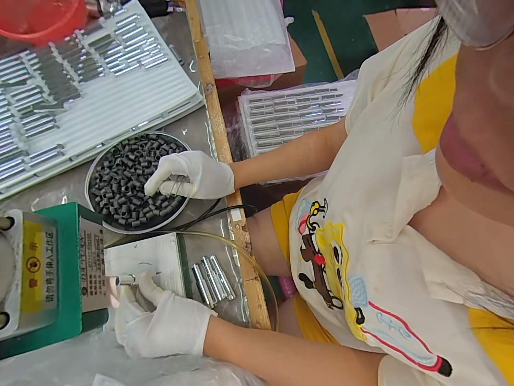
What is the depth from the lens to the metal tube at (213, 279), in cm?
39.6
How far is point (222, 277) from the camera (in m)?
0.392
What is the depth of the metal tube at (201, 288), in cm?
39.4
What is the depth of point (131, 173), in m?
0.428
